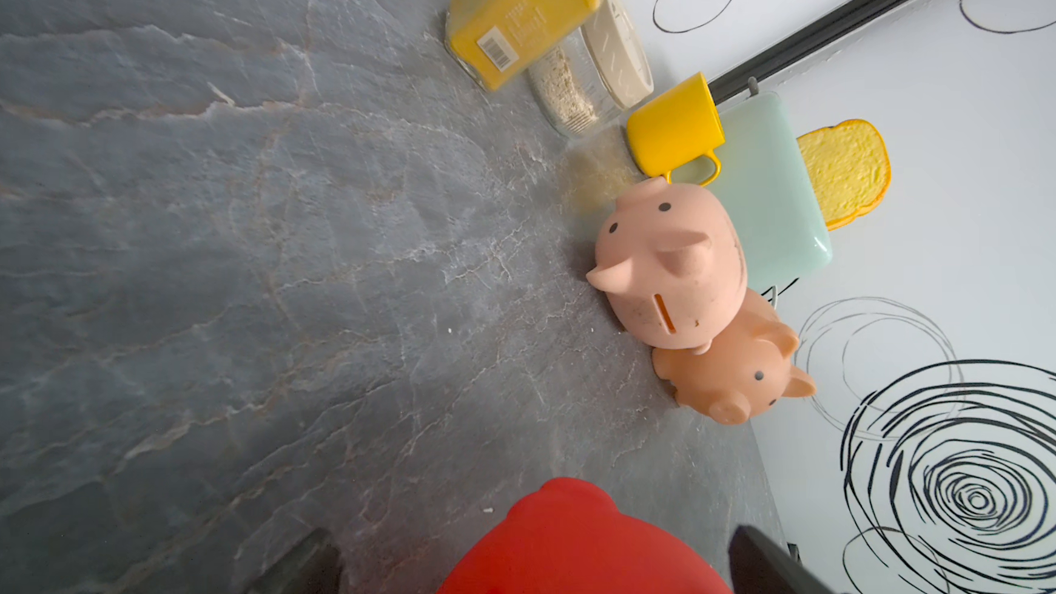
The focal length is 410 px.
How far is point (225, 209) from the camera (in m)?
0.12
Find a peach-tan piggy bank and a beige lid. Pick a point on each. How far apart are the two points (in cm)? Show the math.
Peach-tan piggy bank: at (669, 257), depth ≈ 25.3 cm
Beige lid: at (609, 32), depth ≈ 27.6 cm
Difference in the image plane ≈ 14.9 cm
Depth difference = 27.6 − 25.3 = 2.3 cm
Distance = √(difference in the image plane² + depth difference²) = √(14.9² + 2.3²) = 15.1 cm
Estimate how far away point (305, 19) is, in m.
0.16
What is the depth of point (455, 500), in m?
0.16
